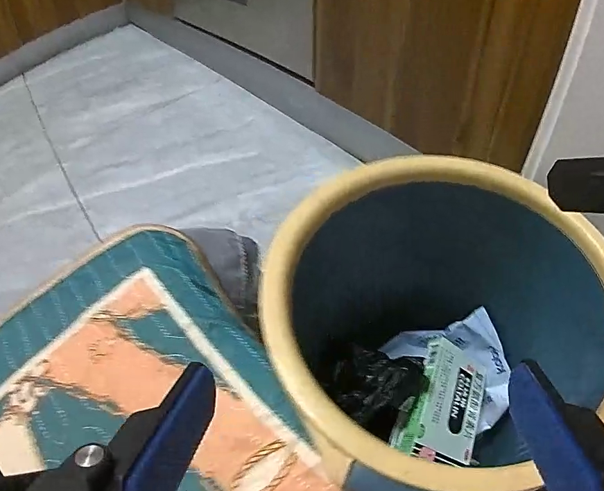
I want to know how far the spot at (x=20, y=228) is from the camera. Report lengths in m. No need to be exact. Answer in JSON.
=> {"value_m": 0.68}
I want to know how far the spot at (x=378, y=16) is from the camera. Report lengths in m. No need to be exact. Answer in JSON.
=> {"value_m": 0.52}
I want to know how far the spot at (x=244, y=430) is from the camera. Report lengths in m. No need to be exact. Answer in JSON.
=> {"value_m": 0.23}
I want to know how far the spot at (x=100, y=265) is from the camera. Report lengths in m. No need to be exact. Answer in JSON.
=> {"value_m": 0.30}
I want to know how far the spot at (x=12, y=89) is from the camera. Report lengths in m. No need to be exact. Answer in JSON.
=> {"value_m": 1.11}
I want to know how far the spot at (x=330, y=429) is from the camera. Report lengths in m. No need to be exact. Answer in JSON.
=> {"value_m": 0.20}
